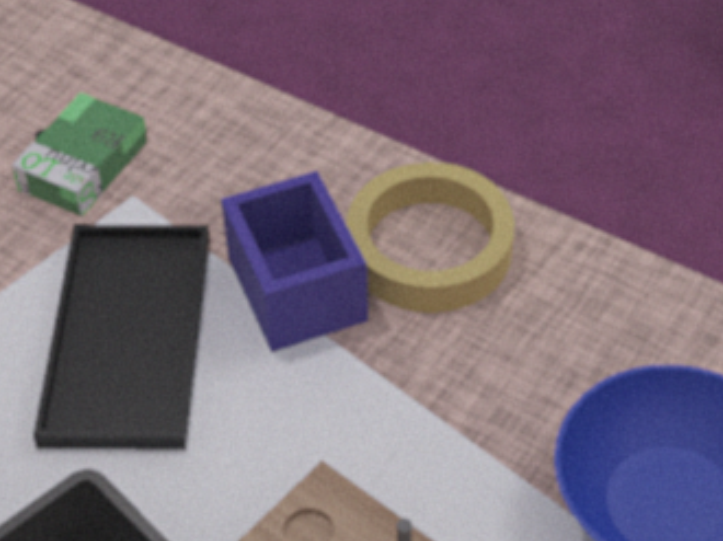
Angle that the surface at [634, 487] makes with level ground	0°
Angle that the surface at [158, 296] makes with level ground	0°
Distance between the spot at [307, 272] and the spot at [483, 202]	136 mm
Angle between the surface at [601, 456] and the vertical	48°
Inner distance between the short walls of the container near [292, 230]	64 mm
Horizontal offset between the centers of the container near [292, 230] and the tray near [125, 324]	103 mm
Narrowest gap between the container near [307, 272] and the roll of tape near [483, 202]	6 mm
